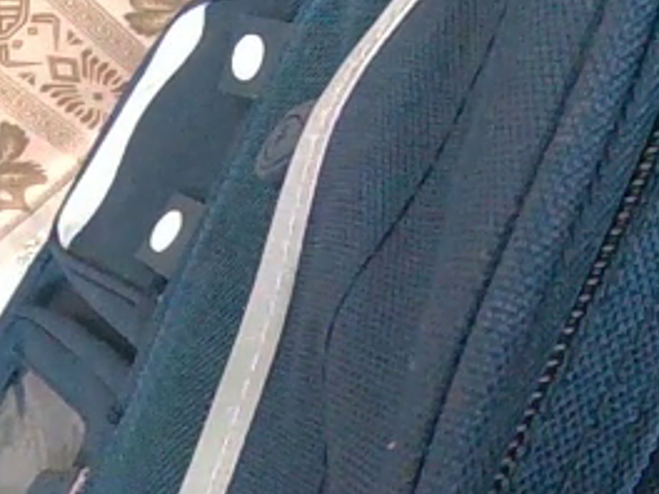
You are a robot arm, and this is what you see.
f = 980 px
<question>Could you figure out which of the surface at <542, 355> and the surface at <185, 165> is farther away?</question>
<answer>The surface at <185, 165>.</answer>
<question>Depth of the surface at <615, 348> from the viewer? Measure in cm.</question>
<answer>9cm.</answer>
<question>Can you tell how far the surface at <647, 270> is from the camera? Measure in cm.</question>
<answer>9cm.</answer>
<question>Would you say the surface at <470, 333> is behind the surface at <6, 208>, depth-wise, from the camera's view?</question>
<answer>No.</answer>
